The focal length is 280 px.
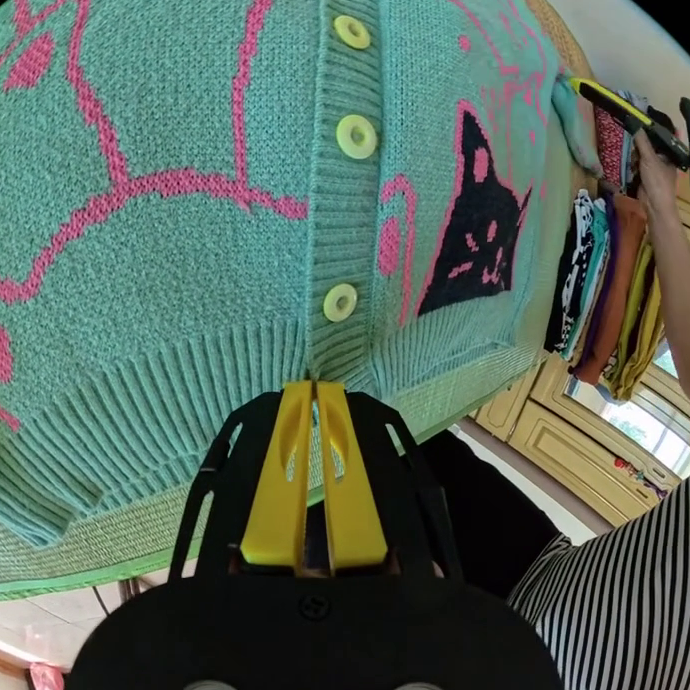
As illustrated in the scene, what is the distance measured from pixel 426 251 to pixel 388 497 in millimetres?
152

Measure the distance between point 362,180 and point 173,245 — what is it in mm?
90

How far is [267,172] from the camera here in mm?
102

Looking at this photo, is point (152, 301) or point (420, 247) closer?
point (152, 301)

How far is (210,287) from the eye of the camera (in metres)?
0.107

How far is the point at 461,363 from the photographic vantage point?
0.901 feet

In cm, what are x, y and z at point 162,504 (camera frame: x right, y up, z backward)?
(-10.7, -9.1, -12.5)

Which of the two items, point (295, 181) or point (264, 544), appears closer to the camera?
point (264, 544)

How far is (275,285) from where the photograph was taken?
125 mm

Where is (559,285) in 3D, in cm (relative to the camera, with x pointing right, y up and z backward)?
(40.5, 12.8, -45.2)

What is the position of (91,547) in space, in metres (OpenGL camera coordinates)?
(-0.158, -0.119, -0.096)

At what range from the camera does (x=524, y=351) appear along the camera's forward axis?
1.380 feet

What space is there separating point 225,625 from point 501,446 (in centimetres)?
179.9

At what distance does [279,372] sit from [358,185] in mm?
100

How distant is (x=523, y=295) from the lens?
0.321 m

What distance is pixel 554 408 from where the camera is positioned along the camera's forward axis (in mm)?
1205

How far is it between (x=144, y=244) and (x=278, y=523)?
0.340 ft

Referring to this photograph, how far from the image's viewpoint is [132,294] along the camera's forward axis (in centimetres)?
8.7

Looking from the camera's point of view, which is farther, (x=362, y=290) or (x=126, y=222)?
(x=362, y=290)

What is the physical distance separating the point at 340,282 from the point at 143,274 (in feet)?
0.298

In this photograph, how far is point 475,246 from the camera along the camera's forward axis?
21.0 cm

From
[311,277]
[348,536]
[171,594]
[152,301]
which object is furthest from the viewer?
[311,277]

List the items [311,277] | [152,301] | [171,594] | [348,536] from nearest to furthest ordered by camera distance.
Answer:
[171,594], [348,536], [152,301], [311,277]
